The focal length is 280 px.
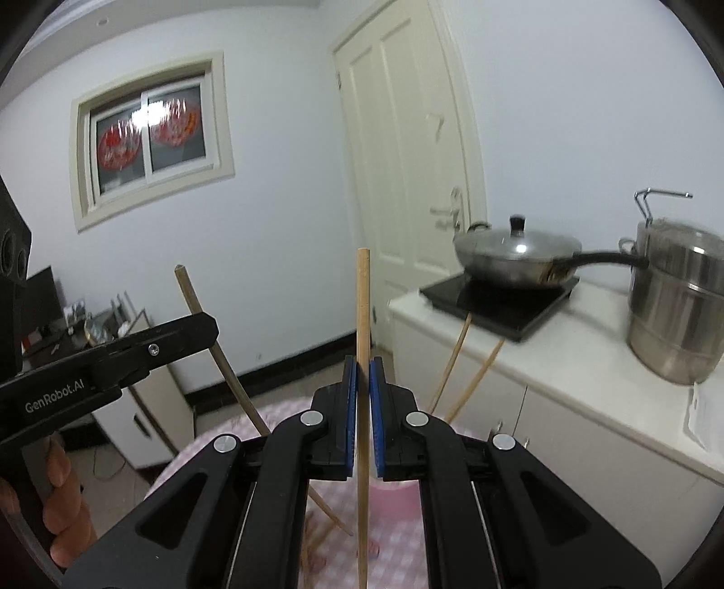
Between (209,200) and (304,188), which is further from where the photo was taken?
(304,188)

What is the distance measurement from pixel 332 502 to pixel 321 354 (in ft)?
5.25

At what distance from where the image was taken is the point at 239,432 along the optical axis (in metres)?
0.42

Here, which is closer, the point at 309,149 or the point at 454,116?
the point at 454,116

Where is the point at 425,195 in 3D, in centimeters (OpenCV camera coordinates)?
(27.6, -43.0, 112.1)

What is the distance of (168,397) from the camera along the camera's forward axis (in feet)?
3.77

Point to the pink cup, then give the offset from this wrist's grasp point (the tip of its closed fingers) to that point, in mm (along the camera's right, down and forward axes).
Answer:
(403, 494), offset (40, 155, 89)

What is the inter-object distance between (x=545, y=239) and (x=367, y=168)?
3.671ft

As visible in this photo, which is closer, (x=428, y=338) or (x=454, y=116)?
(x=428, y=338)

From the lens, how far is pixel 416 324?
60.2 cm

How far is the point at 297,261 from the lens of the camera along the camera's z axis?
1.64 meters

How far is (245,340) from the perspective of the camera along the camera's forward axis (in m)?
1.61

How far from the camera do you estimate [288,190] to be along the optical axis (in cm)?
149.8

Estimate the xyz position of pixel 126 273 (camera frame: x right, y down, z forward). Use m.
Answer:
(-1.307, -0.125, 1.153)

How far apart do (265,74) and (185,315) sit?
1.50 m

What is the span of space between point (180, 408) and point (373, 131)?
6.004 feet

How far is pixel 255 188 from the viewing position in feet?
4.62

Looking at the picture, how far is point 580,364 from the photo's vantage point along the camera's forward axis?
34.8 cm
